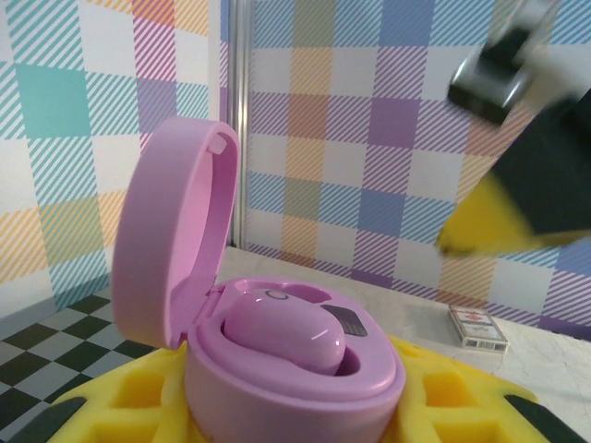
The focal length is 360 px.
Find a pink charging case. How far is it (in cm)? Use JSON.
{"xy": [249, 394], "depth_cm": 4.9}
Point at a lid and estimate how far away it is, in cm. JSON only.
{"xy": [179, 198], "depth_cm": 5.4}
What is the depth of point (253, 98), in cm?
79.4
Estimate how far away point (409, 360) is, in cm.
7.2
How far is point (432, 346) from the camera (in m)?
0.508
